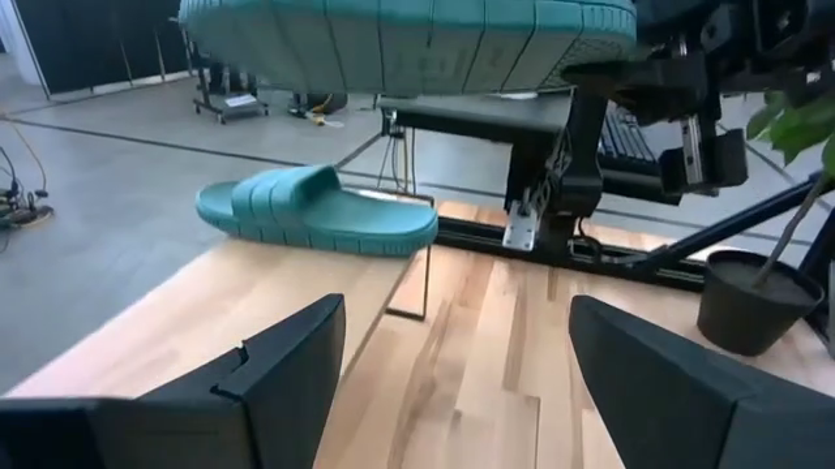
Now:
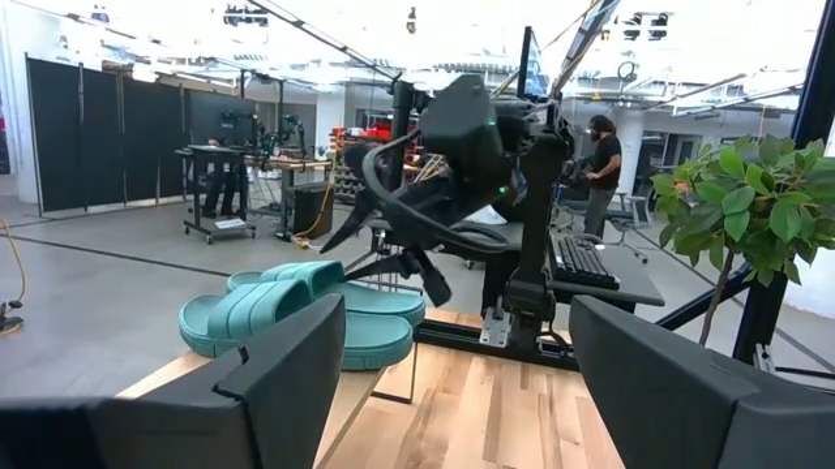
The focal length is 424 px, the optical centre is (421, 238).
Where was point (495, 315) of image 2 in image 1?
[520, 211]
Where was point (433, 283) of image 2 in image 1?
moved
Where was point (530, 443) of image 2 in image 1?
[555, 367]
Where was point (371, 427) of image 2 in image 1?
[380, 352]
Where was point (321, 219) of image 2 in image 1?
[334, 94]
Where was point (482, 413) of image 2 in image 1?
[502, 331]
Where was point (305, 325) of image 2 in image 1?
on the gripper
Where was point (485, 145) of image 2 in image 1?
moved
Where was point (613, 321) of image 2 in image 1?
on the gripper
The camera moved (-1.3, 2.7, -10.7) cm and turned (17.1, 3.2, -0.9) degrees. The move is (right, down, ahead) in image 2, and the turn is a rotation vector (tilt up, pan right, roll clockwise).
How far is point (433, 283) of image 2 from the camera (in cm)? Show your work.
In image 1: it moved, so can't triangulate
Estimated depth ≈ 45.4 cm
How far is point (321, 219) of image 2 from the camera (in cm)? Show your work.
In image 1: (334, 94)
Lens distortion: small
With the camera's turn undone = (334, 94) rotated by (-17.1, -3.2, 0.9) degrees = (315, 223)
Disparity in x = 315 − 321 = -6 px, too small to triangulate
Estimated depth ≈ 401.0 cm
